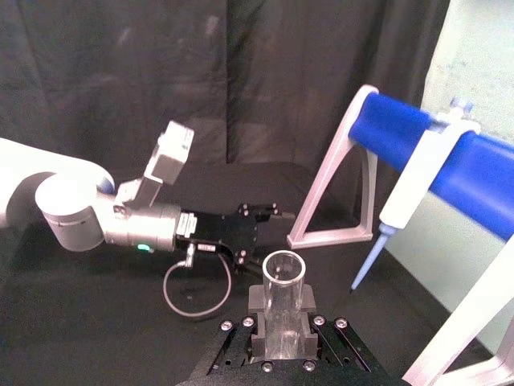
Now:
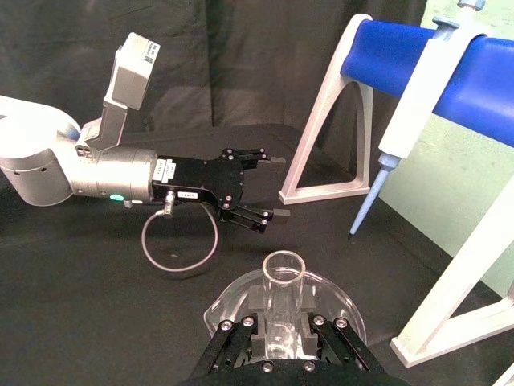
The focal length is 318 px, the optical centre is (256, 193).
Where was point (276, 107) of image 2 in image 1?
[287, 147]
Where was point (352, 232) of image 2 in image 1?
[353, 286]
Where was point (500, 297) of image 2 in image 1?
[491, 355]
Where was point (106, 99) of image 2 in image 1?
[146, 174]
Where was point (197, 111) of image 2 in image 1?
[213, 149]
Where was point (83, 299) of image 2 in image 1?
[107, 337]
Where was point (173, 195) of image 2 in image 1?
[194, 247]
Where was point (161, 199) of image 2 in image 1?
[182, 250]
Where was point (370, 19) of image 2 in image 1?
[376, 92]
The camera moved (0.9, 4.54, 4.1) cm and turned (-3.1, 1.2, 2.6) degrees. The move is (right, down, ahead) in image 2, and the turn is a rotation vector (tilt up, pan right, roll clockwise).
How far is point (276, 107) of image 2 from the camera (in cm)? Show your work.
Match in image 1: (287, 147)
Lens distortion: small
Corrected for the turn = (287, 147) rotated by (3.1, -1.2, -2.6) degrees = (278, 128)
Disparity in y = 128 - 107 = 21 px
Pixels from centre = 128 - 193 = -65 px
Depth = (focal length * move down - pixels from centre * move ahead) / disparity = (318 * 4.54 - (-65) * 4.1) / 21 = (1443.72 - (-266.5)) / 21 = 1710.22 / 21 = 81.4 cm
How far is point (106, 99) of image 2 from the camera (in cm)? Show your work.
Match in image 1: (146, 174)
Lens distortion: small
Corrected for the turn = (146, 174) rotated by (3.1, -1.2, -2.6) degrees = (137, 162)
Disparity in y = 162 - 99 = 63 px
Pixels from centre = 162 - 193 = -31 px
Depth = (focal length * move down - pixels from centre * move ahead) / disparity = (318 * 4.54 - (-31) * 4.1) / 63 = (1443.72 - (-127.1)) / 63 = 1570.82 / 63 = 24.9 cm
